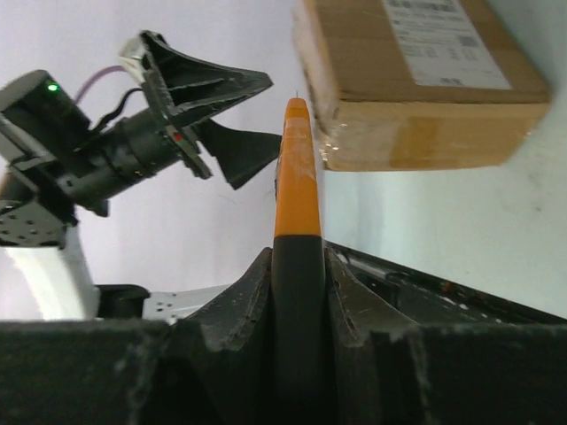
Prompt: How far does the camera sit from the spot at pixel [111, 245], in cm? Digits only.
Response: 82.0

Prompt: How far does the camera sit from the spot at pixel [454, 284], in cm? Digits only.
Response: 40.2

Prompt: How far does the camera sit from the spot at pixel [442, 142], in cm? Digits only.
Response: 28.9

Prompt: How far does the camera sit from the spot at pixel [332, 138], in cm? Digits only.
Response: 27.4

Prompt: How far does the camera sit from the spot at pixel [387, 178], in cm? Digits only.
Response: 55.3

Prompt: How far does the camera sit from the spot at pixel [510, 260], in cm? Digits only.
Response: 32.3

